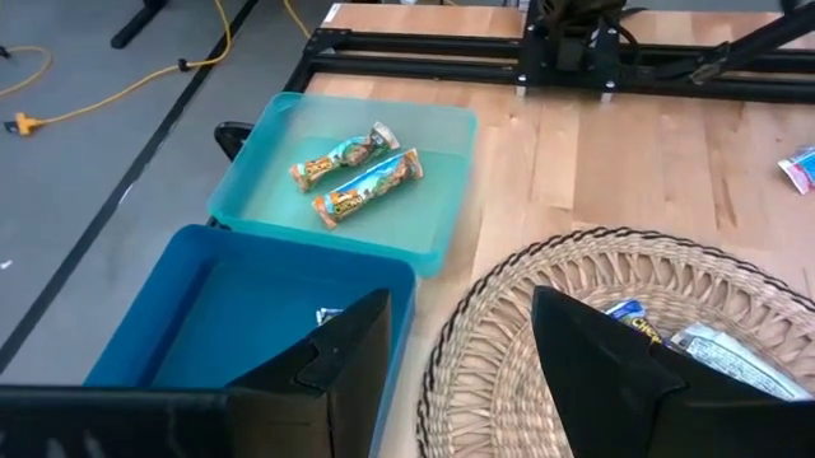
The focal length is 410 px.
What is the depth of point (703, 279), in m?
0.388
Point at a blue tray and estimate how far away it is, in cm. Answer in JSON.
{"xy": [238, 286], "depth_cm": 45.4}
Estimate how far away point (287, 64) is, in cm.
215.7
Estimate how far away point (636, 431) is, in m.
0.061
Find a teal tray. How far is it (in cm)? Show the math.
Position in the image: (400, 228)
Edges: (245, 144), (463, 197)
Size in pixels = √((463 - 245)² + (197 - 144)²) = 224 px
Physical size ≈ 25.9 cm
Distance = focal length × physical size / size in pixels = 410 × 25.9 / 224 = 47.4 cm
